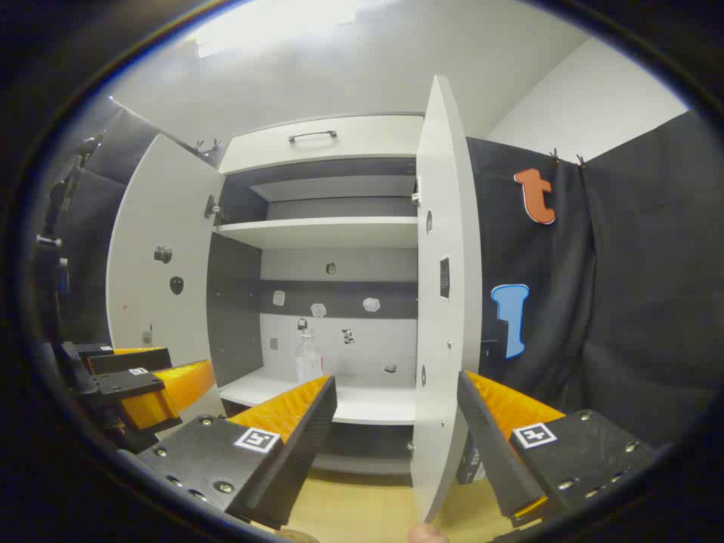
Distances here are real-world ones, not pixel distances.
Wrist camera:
(1) Report the point-to-point distance between the point at 498,308 and the point at 345,131. Roughly is fine.
Solution: 29 inches
(2) Tell me how far into the scene the point at 345,131 sits, measured from the camera. Roughly is fine.
Solution: 18 inches
(3) From the camera's viewpoint, is the point at 575,345 closer in than the point at 298,420?
Solution: no
(4) Can you estimate how far the point at 298,420 is from the point at 547,268? Roughly is fine.
Solution: 36 inches
